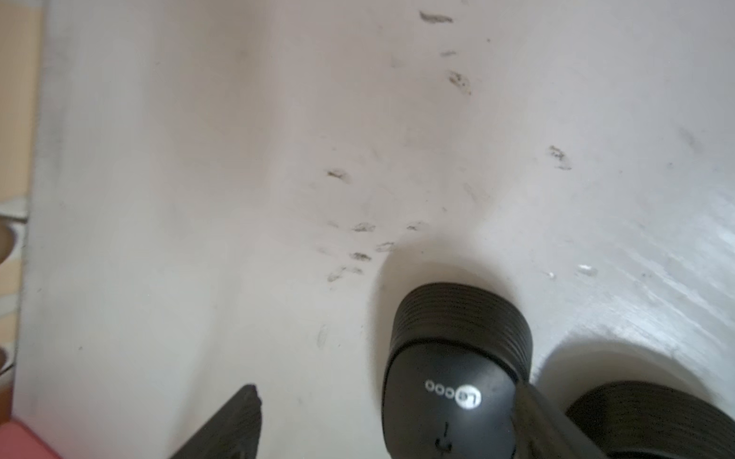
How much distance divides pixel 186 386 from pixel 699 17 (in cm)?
28.9

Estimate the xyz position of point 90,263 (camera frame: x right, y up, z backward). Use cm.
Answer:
(-17.9, -2.0, -21.4)

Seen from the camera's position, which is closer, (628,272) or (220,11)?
(628,272)

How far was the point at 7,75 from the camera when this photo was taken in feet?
0.647

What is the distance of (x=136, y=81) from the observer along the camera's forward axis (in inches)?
6.65

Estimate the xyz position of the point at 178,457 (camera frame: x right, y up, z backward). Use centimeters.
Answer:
(-4.1, -4.7, -7.2)

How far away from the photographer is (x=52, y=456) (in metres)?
0.288

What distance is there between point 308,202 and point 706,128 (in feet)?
0.482

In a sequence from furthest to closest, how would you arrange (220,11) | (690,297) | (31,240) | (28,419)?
(28,419)
(31,240)
(220,11)
(690,297)

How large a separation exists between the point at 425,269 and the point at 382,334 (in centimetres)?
3.9

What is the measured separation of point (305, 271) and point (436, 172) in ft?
0.255

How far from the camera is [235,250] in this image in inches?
6.72

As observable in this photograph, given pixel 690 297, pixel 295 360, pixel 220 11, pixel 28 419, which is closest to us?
pixel 690 297

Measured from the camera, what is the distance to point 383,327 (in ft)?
0.496

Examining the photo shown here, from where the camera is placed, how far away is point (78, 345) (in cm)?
23.8

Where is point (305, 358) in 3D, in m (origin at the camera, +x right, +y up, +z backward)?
(-0.032, -0.064, -0.171)

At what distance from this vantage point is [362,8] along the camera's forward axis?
0.124m

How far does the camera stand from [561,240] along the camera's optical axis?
0.117 metres

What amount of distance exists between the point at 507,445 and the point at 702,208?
10.2cm

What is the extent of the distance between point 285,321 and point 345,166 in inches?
3.31

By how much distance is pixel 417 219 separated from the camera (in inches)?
5.28

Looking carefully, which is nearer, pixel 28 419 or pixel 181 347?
pixel 181 347

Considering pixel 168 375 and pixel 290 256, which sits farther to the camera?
pixel 168 375
